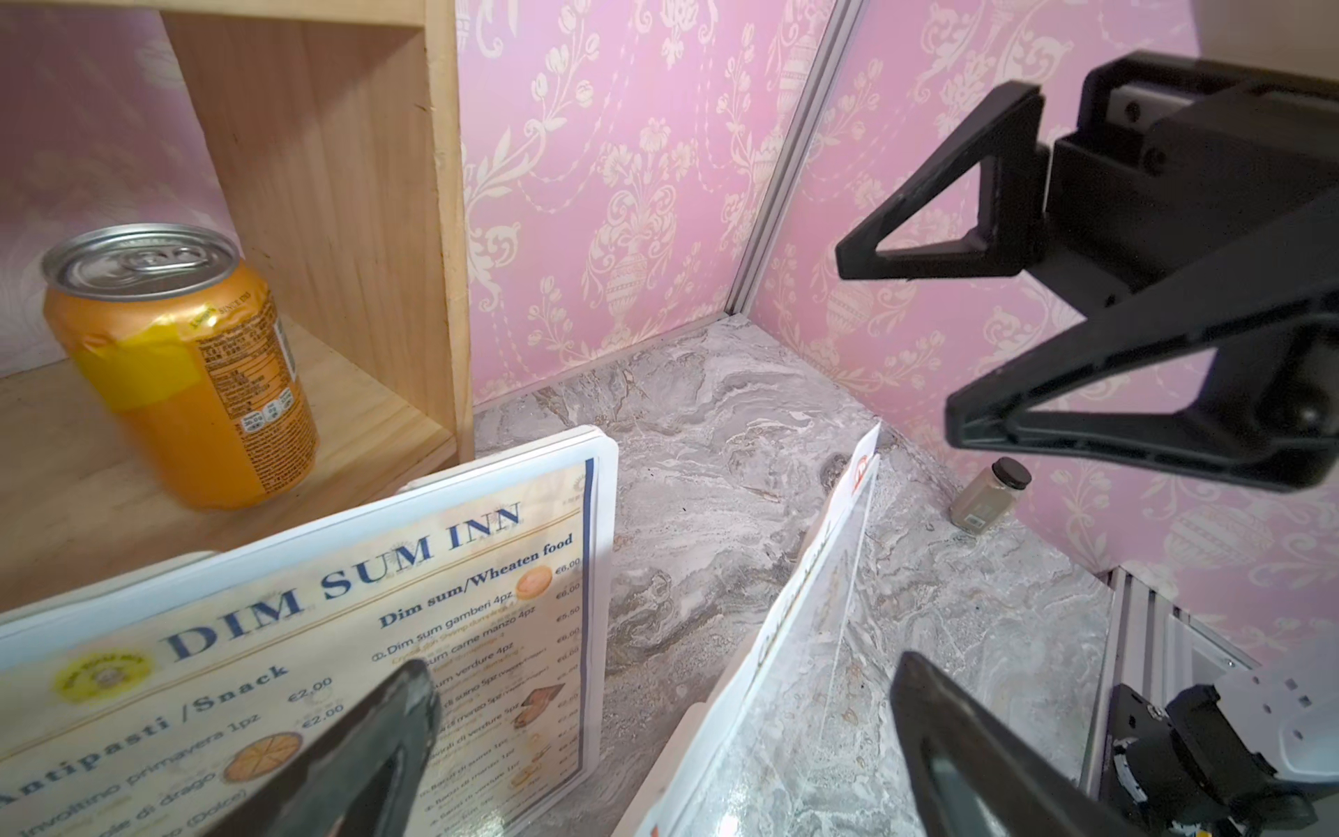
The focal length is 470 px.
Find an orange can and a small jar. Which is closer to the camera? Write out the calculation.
Orange can: pixel (160, 312), depth ≈ 16.9 cm
Small jar: pixel (987, 498), depth ≈ 62.7 cm
Compare the depths: 16.9 < 62.7
Closer: orange can
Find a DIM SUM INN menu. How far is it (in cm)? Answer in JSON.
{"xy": [169, 684], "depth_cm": 14.4}
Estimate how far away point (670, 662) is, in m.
0.45
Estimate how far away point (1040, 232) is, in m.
0.18
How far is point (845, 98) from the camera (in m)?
0.74
